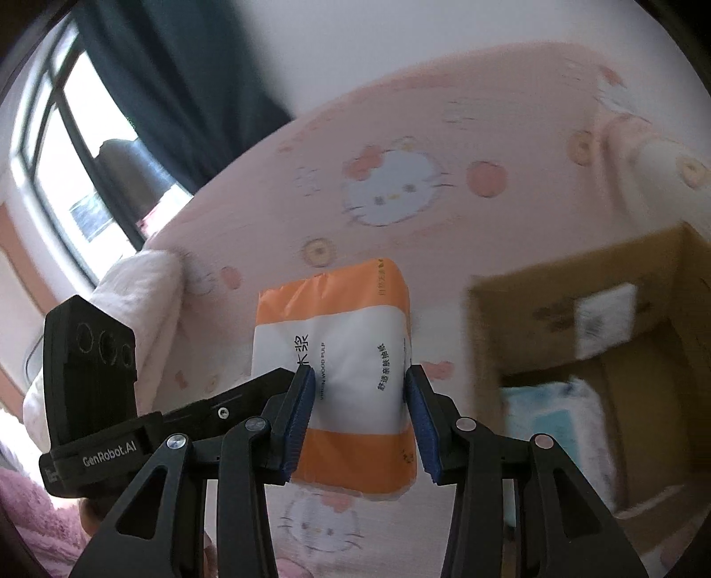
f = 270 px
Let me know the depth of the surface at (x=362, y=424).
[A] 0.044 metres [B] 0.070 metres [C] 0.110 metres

[C] 0.110 metres

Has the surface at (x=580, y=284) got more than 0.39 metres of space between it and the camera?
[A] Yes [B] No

[B] No

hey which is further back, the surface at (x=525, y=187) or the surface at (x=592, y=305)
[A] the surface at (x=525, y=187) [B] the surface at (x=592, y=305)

[A] the surface at (x=525, y=187)

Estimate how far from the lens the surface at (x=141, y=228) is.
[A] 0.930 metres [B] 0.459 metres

[A] 0.930 metres

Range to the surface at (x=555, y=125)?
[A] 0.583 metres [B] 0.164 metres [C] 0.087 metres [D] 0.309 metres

[D] 0.309 metres

